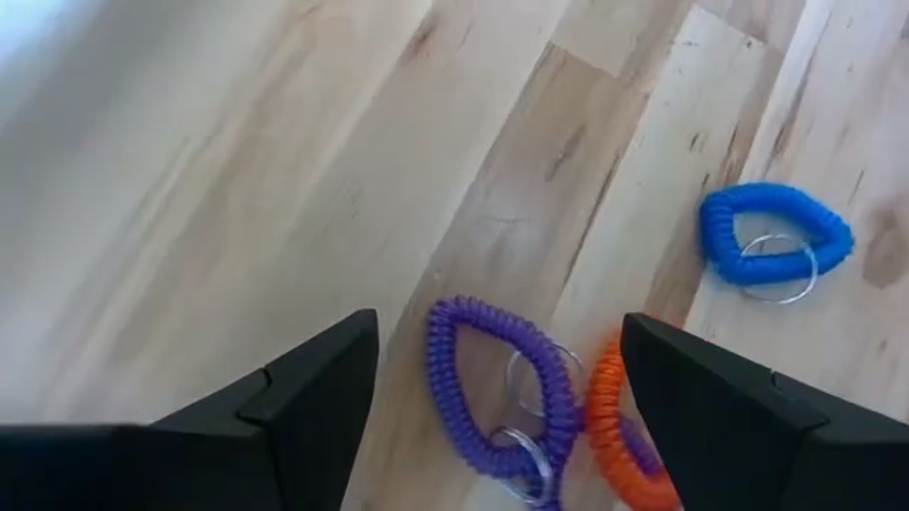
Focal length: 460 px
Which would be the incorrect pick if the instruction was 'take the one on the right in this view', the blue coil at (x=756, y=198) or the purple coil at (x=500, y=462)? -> the purple coil
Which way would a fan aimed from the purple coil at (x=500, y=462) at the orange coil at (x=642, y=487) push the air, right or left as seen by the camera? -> right
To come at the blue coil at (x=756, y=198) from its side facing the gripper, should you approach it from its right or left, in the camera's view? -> left
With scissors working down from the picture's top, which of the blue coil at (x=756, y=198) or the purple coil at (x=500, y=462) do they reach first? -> the blue coil
